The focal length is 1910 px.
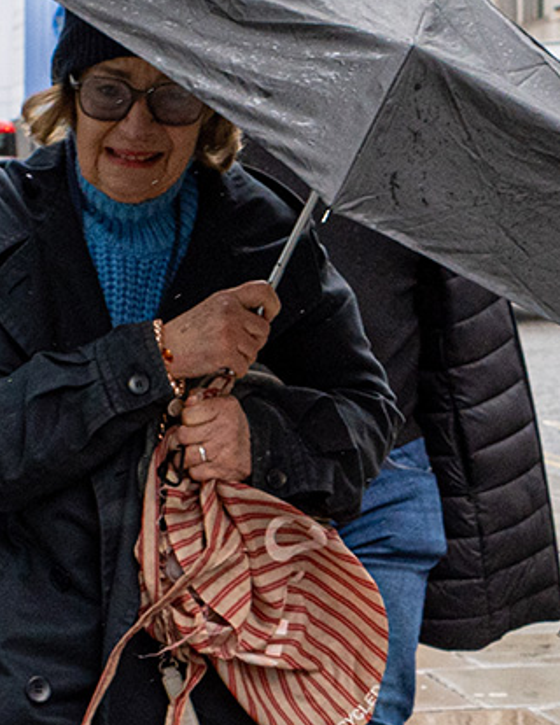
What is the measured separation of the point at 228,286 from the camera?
8.40ft

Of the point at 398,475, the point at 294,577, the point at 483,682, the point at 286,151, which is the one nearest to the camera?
the point at 286,151

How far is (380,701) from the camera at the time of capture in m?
3.30

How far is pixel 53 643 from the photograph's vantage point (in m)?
2.40

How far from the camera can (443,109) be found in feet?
7.13

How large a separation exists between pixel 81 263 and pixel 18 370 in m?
0.18

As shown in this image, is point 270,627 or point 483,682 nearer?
point 270,627

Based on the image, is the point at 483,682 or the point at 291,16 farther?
the point at 483,682

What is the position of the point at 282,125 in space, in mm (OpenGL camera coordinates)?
(3, 265, -2128)

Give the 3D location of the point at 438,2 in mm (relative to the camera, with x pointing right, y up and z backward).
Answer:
(188, 428, -2263)

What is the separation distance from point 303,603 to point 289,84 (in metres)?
0.74

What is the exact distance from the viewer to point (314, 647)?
2523 mm

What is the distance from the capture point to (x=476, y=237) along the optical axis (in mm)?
2231

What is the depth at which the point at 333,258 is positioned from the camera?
343 cm

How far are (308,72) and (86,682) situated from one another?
82cm

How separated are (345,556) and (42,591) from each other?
413 millimetres

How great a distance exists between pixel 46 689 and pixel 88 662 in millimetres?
62

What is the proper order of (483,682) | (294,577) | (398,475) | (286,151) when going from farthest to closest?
(483,682), (398,475), (294,577), (286,151)

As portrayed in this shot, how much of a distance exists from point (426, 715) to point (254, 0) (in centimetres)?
379

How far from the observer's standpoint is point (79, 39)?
248 centimetres

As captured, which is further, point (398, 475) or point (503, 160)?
point (398, 475)

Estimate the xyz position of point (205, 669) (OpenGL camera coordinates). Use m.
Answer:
(-0.09, -0.39, -2.44)

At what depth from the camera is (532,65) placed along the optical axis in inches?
91.8
